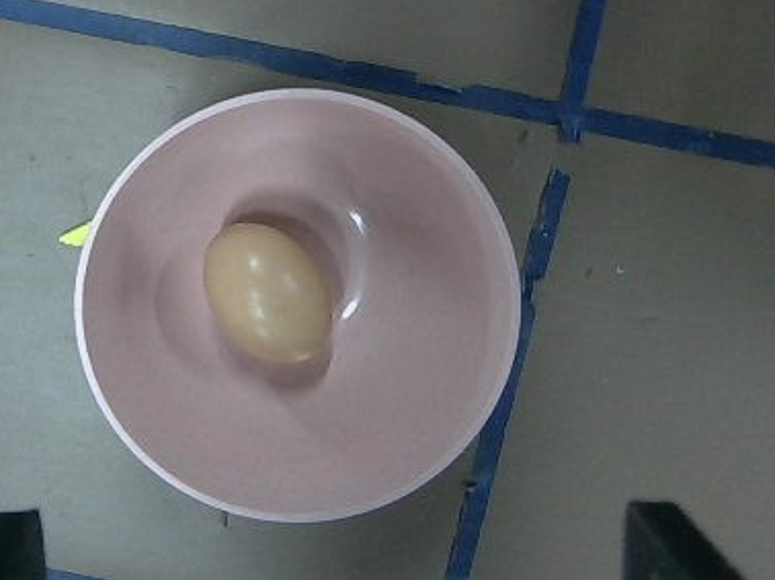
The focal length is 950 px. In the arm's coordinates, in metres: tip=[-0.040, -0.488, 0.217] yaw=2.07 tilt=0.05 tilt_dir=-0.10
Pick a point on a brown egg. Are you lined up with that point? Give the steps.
Brown egg: pixel (269, 296)
Going straight down, the gripper lands at: (302, 268)
Offset right in the image: about -0.012 m
Offset up in the image: about -0.009 m
Image right, in the arm's axes = (cos(yaw), sin(yaw)) = (cos(2.07), sin(2.07)) = (-0.479, 0.878)
Image up, in the arm's axes = (-sin(yaw), cos(yaw)) = (-0.878, -0.479)
Move = offset right * image right + offset up * image up = -0.012 * (-0.479, 0.878) + (-0.009) * (-0.878, -0.479) = (0.014, -0.006) m
Goal = tip + move = (-0.040, -0.488) + (0.014, -0.006) = (-0.026, -0.494) m
Distance to move = sqrt(0.014^2 + (-0.006)^2) = 0.015 m
Lined up (within 0.02 m)? 0.015 < 0.02, so yes
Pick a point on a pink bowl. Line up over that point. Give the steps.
Pink bowl: pixel (337, 435)
Going straight down, the gripper lands at: (302, 268)
Offset right in the image: about 0.012 m
Offset up in the image: about -0.065 m
Image right, in the arm's axes = (cos(yaw), sin(yaw)) = (cos(2.07), sin(2.07)) = (-0.479, 0.878)
Image up, in the arm's axes = (-sin(yaw), cos(yaw)) = (-0.878, -0.479)
Move = offset right * image right + offset up * image up = 0.012 * (-0.479, 0.878) + (-0.065) * (-0.878, -0.479) = (0.051, 0.042) m
Goal = tip + move = (-0.040, -0.488) + (0.051, 0.042) = (0.011, -0.446) m
Distance to move = sqrt(0.051^2 + 0.042^2) = 0.066 m
Lined up to begin with (within 0.02 m)? 0.066 >= 0.02, so no
